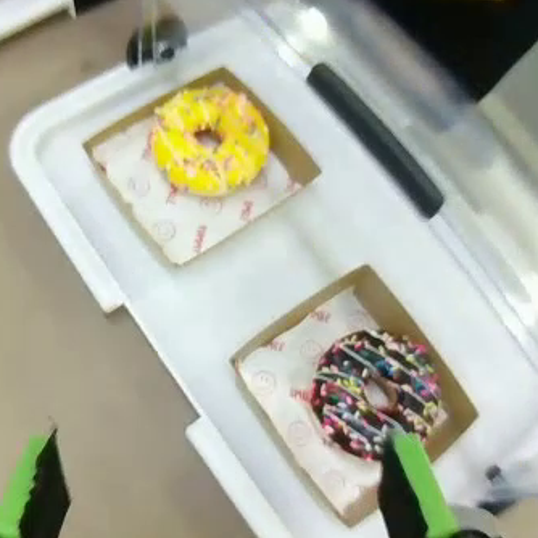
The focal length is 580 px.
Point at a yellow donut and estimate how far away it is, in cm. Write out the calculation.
Location: (218, 113)
Edge pixels: (150, 140), (268, 140)
Size in pixels = 268 - 150 = 118 px
True size ≈ 9.4 cm
Depth = focal length · true size / size in pixels = 580 · 9.4 / 118 = 46.2 cm
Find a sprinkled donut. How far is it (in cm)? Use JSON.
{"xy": [364, 358], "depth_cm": 39.4}
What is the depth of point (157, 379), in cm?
42.3
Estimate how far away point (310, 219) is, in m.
0.47
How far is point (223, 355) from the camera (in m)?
0.42
